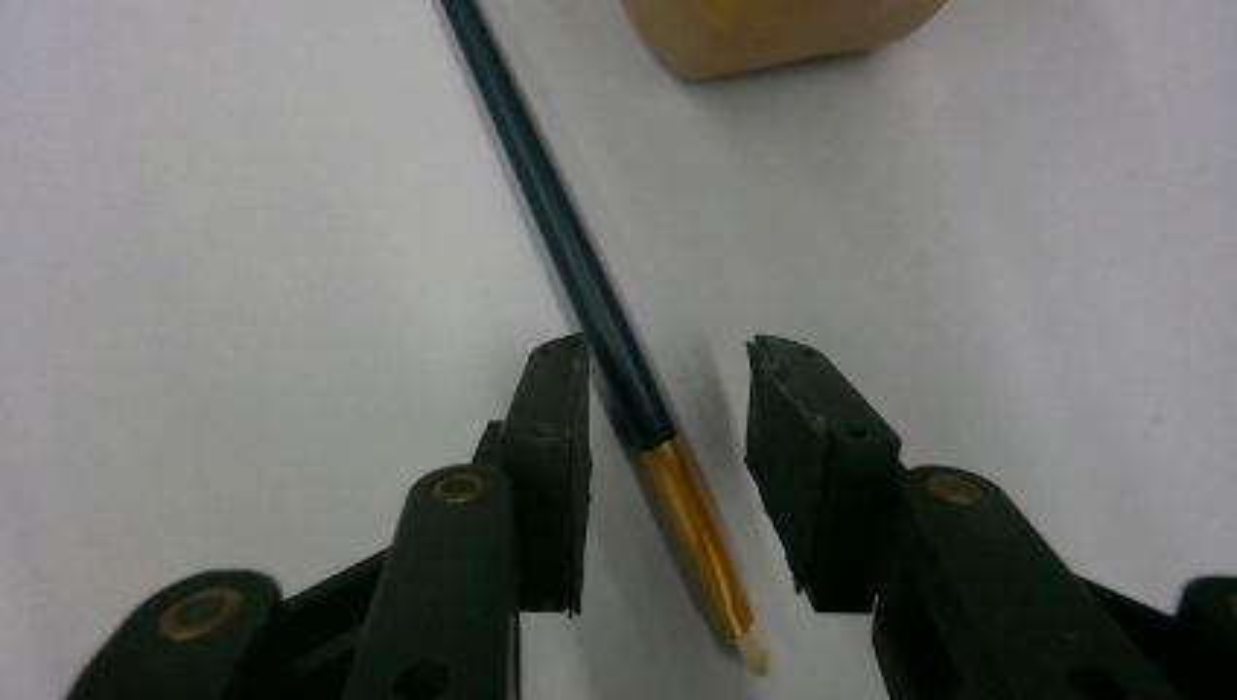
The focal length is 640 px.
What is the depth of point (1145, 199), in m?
0.128
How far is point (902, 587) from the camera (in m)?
0.065
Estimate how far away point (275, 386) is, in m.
0.112
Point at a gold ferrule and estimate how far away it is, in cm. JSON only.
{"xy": [666, 459], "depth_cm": 10.9}
